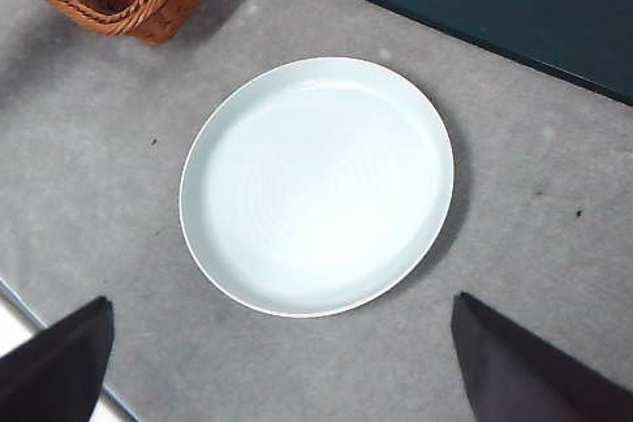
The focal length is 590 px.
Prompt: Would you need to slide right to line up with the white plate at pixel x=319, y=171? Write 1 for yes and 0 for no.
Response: 1

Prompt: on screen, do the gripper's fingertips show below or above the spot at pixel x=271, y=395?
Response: In the picture, the gripper's fingertips are above the spot at pixel x=271, y=395.

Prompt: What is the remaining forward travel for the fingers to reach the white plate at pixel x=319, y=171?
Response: 271mm more.

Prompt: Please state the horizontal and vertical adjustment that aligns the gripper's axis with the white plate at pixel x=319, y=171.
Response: Move the gripper 25mm to the right and 73mm down.

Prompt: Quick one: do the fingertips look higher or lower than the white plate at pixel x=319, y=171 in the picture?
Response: In the picture, the fingertips appear lower than the white plate at pixel x=319, y=171.

